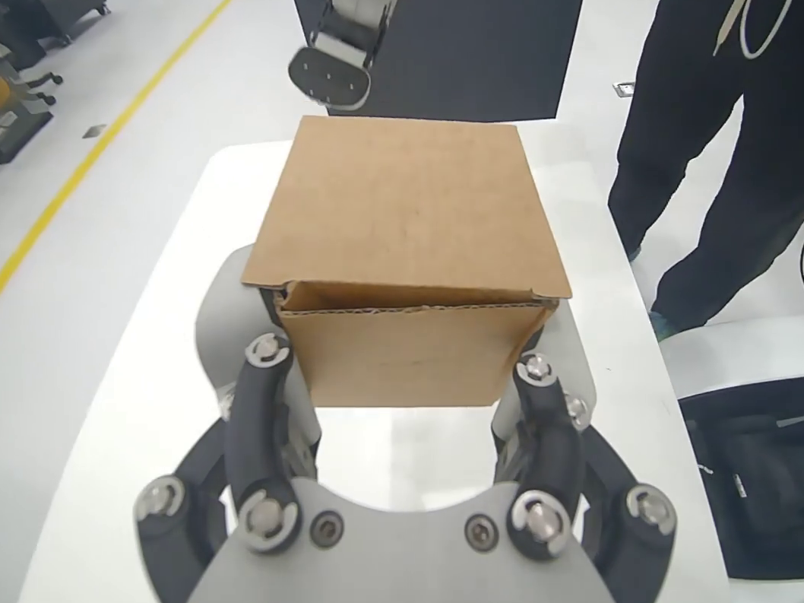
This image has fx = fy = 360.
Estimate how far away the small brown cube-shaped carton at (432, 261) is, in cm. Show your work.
True span ≈ 8.1 cm
Endpoints: (248, 261), (561, 261)
Apparent span = 561 - 248 = 313 px
Depth = focal length · true span / apparent span = 360 · 8.1 / 313 = 9.3 cm
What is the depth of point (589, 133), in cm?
157.0
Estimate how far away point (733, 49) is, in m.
0.492
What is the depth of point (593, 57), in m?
1.914
